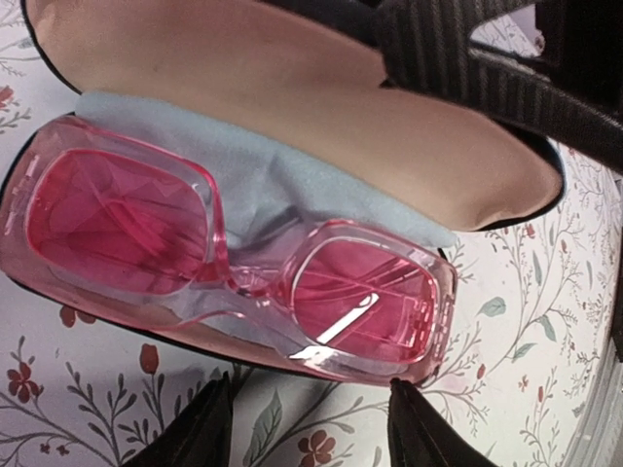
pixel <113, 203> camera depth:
80 millimeters
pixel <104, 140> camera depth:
79 millimeters
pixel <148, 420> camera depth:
85 millimeters
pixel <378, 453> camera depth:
109 millimeters
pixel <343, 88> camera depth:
70 millimeters
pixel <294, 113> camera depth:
82 millimeters
